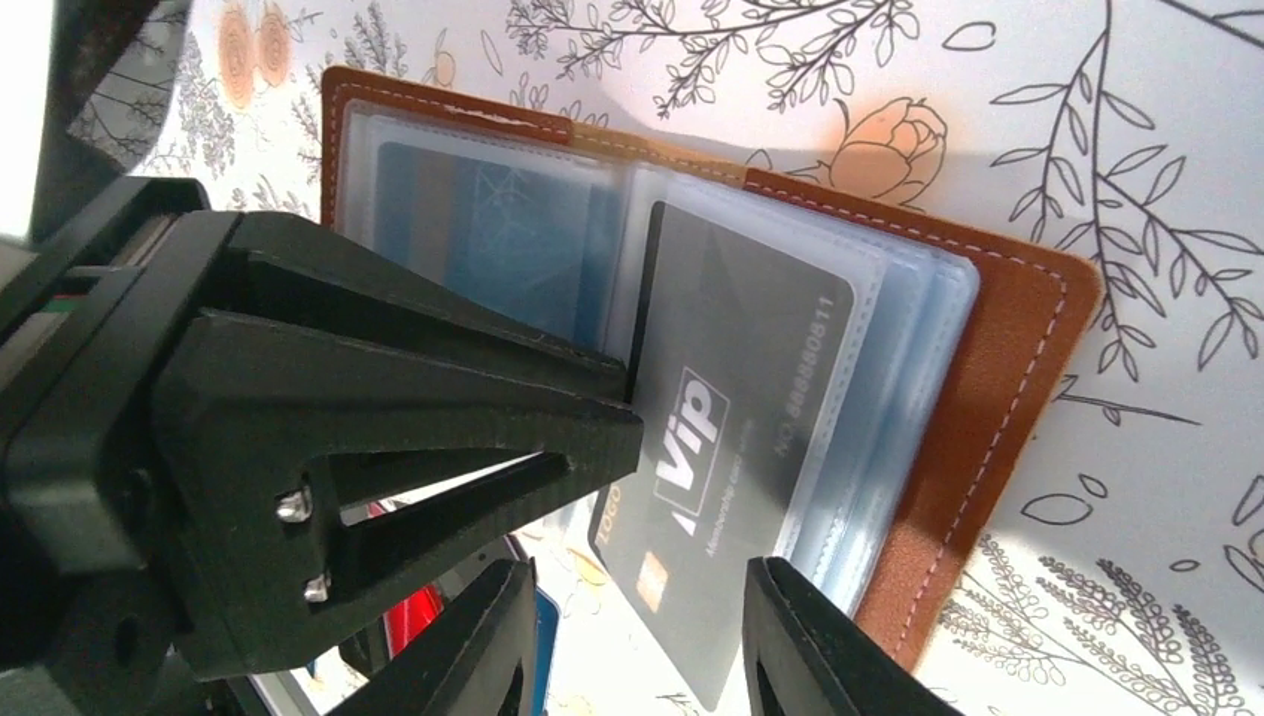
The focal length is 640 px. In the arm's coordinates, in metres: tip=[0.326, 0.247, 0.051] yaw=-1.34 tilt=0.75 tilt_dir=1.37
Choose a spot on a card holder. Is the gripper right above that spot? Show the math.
Card holder: pixel (986, 354)
Where the gripper would land: (749, 532)
Offset right in the image: about 0.034 m
Offset up in the image: about 0.034 m
Image right, in the arm's axes = (cos(yaw), sin(yaw)) = (cos(-1.34), sin(-1.34)) = (0.229, -0.973)
Image up, in the arm's axes = (-sin(yaw), cos(yaw)) = (0.973, 0.229)
Move = offset right * image right + offset up * image up = 0.034 * (0.229, -0.973) + 0.034 * (0.973, 0.229) = (0.041, -0.025) m
Goal = tip + move = (0.326, 0.247) + (0.041, -0.025) = (0.367, 0.222) m
Length of the move = sqrt(0.041^2 + (-0.025)^2) = 0.048 m
Lined up (within 0.02 m)? 0.048 >= 0.02, so no
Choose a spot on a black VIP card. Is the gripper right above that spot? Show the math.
Black VIP card: pixel (744, 309)
Where the gripper would land: (749, 532)
Offset right in the image: about -0.003 m
Offset up in the image: about 0.041 m
Image right, in the arm's axes = (cos(yaw), sin(yaw)) = (cos(-1.34), sin(-1.34)) = (0.229, -0.973)
Image up, in the arm's axes = (-sin(yaw), cos(yaw)) = (0.973, 0.229)
Move = offset right * image right + offset up * image up = -0.003 * (0.229, -0.973) + 0.041 * (0.973, 0.229) = (0.039, 0.012) m
Goal = tip + move = (0.326, 0.247) + (0.039, 0.012) = (0.365, 0.259) m
Length of the move = sqrt(0.039^2 + 0.012^2) = 0.041 m
Lined up (within 0.02 m)? 0.041 >= 0.02, so no
